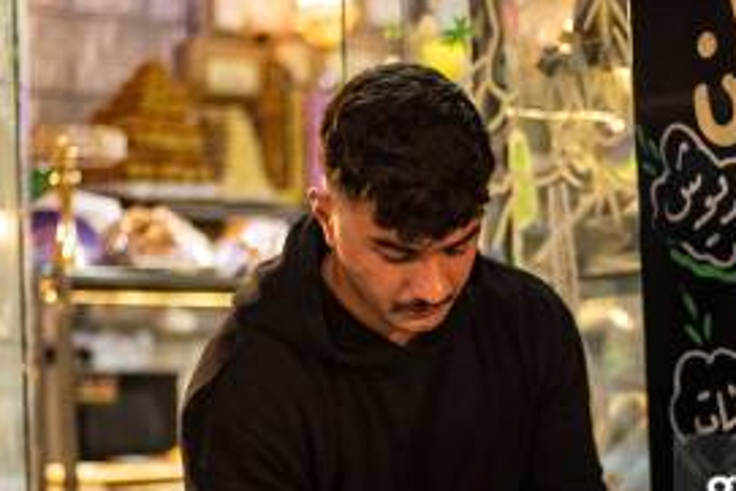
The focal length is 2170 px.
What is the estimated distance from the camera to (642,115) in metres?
3.38

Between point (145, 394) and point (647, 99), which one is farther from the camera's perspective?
point (145, 394)

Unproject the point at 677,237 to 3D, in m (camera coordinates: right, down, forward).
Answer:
(0.47, -0.01, 3.30)

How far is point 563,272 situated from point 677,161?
50cm

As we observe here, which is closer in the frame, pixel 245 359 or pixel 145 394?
pixel 245 359

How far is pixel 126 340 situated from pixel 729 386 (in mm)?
4506

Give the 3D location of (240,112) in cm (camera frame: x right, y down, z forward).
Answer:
(-51, -53, 883)

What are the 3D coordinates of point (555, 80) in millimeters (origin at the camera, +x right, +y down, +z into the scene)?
(326, -288, 3782)

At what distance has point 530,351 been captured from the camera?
10.6ft

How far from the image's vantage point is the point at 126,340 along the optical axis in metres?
7.51

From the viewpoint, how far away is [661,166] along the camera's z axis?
3.33m

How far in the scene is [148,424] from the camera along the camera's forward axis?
7311 mm

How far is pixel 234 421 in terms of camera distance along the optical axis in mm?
3014

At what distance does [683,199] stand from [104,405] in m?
4.16

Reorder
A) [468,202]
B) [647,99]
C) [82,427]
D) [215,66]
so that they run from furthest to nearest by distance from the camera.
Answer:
[215,66] > [82,427] > [647,99] > [468,202]

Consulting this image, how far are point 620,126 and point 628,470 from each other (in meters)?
0.58

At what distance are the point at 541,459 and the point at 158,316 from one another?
4.42 meters

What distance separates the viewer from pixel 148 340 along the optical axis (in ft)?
24.9

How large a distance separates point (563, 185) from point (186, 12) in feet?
17.8

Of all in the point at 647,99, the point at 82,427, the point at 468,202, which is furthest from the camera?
the point at 82,427

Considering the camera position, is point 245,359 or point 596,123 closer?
point 245,359

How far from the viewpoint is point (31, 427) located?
17.4 ft

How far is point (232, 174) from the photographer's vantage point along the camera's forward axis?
28.3 ft
